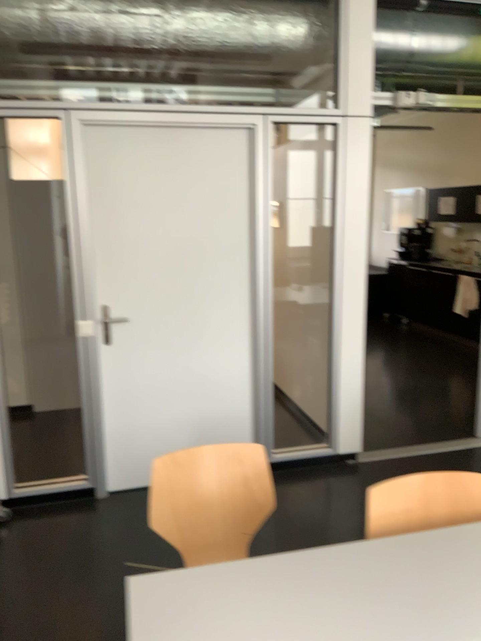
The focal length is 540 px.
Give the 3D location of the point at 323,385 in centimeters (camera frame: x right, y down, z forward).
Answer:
(61, 52, 392)

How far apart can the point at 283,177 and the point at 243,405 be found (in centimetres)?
200

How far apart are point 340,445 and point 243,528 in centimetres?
189

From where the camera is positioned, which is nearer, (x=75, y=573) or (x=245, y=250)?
(x=75, y=573)

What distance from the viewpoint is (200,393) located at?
3223 mm

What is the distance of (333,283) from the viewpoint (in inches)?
144

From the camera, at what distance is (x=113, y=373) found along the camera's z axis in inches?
121

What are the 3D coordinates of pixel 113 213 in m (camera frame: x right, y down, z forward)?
(-0.69, -0.54, 2.92)

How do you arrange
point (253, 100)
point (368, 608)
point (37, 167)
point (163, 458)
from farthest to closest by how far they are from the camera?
point (37, 167)
point (253, 100)
point (163, 458)
point (368, 608)

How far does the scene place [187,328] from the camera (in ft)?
10.3

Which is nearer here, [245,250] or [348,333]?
[245,250]

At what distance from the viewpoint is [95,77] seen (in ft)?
10.3

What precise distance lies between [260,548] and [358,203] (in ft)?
6.60

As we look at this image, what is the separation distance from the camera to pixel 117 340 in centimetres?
305

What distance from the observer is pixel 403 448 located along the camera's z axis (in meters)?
3.75

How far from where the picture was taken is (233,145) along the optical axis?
3002 millimetres

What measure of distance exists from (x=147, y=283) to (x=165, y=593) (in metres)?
1.97

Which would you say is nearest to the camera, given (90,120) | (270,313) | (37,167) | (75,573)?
(75,573)

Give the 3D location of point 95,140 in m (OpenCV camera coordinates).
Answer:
(-0.75, -0.90, 2.81)

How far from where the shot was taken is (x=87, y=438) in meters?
3.09

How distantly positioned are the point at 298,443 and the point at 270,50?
261cm

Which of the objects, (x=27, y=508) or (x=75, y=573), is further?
(x=27, y=508)

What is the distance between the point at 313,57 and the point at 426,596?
305 cm
